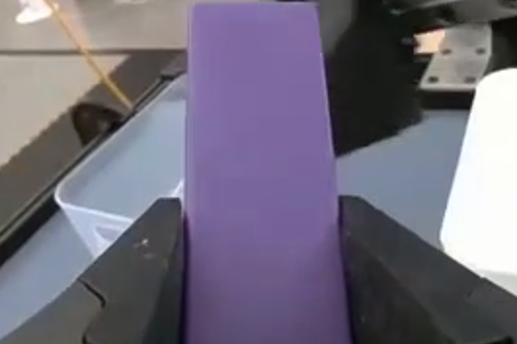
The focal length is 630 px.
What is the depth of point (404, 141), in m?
0.519
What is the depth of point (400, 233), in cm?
9.1
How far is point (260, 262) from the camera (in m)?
0.097
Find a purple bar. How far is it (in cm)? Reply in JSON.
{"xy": [266, 329], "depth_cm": 9.3}
